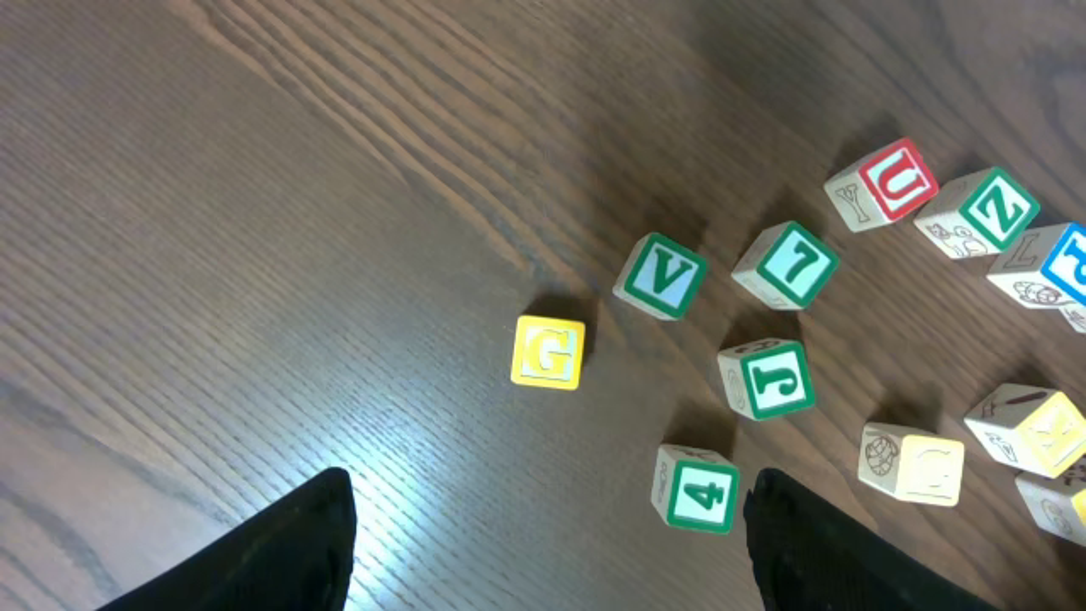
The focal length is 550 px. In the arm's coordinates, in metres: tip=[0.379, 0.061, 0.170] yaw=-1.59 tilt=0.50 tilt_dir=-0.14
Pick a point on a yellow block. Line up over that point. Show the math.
Yellow block: pixel (548, 348)
Where the gripper would land: (520, 388)
Gap right in the picture ~ 0.012 m
Gap up in the picture ~ 0.021 m
Picture right, in the arm's axes = (cos(yaw), sin(yaw)) = (cos(-1.59), sin(-1.59)) = (-0.019, -1.000)
Picture up, in the arm's axes = (-sin(yaw), cos(yaw)) = (1.000, -0.019)
Move = gap right * picture right + gap up * picture up = 0.012 * (-0.019, -1.000) + 0.021 * (1.000, -0.019) = (0.021, -0.012) m
Goal = tip + move = (0.379, 0.061) + (0.021, -0.012) = (0.400, 0.049) m
Length of the move = sqrt(0.021**2 + (-0.012)**2) = 0.024 m
Lined up to begin with (within 0.02 m)? 0.024 >= 0.02, so no
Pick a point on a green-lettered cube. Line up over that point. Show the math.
Green-lettered cube: pixel (696, 481)
Where the gripper would land: (520, 388)
Gap right in the picture ~ 0.079 m
Gap up in the picture ~ -0.037 m
Picture right, in the arm's axes = (cos(yaw), sin(yaw)) = (cos(-1.59), sin(-1.59)) = (-0.019, -1.000)
Picture up, in the arm's axes = (-sin(yaw), cos(yaw)) = (1.000, -0.019)
Move = gap right * picture right + gap up * picture up = 0.079 * (-0.019, -1.000) + (-0.037) * (1.000, -0.019) = (-0.039, -0.078) m
Goal = tip + move = (0.379, 0.061) + (-0.039, -0.078) = (0.340, -0.017) m
Length of the move = sqrt((-0.039)**2 + (-0.078)**2) = 0.087 m
Lined up to begin with (within 0.02 m)? 0.087 >= 0.02, so no
